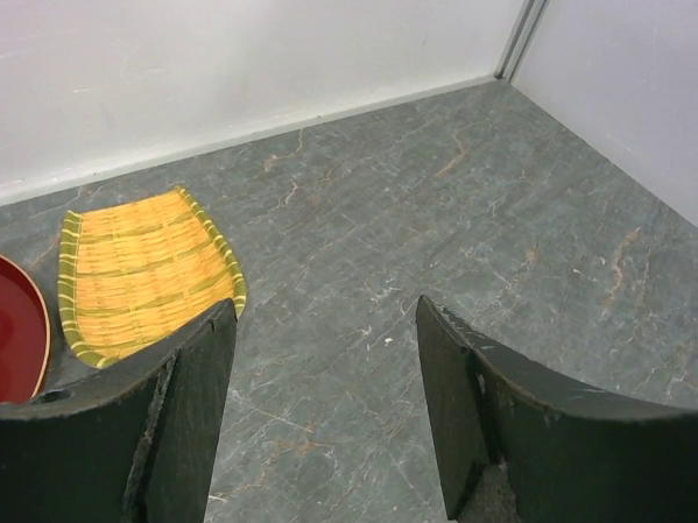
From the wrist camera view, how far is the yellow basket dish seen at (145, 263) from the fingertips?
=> roughly 39.3 centimeters
